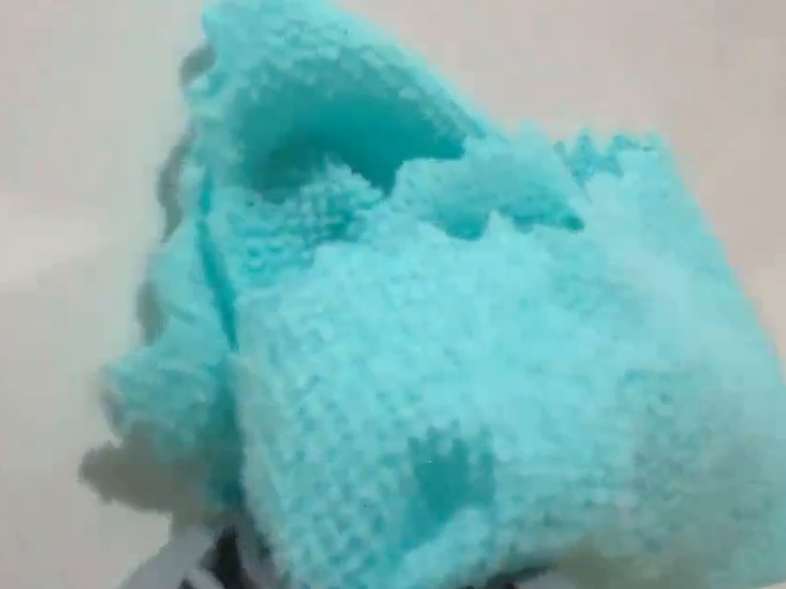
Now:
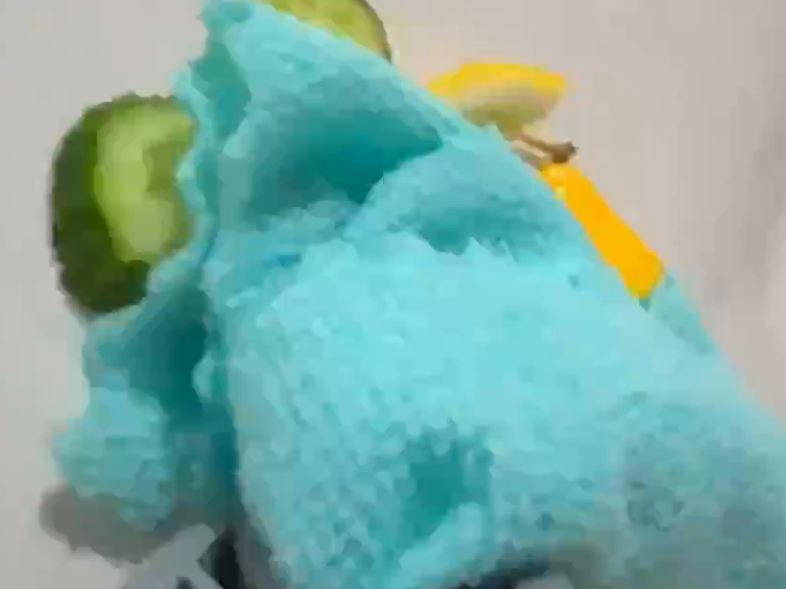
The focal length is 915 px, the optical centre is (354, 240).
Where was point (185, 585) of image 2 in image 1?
on the gripper
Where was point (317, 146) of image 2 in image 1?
moved
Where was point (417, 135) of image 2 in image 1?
moved
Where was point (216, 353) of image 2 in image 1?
moved
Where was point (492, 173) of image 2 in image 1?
moved
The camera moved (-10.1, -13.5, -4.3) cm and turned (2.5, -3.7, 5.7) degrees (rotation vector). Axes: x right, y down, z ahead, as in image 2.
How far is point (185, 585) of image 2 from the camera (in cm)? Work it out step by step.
Same point in image 1: it moves with the camera, so can't triangulate
Depth by eye: about 8.6 cm
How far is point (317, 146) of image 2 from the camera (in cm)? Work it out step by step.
Same point in image 1: it moved, so can't triangulate
Depth by eye: about 10.3 cm
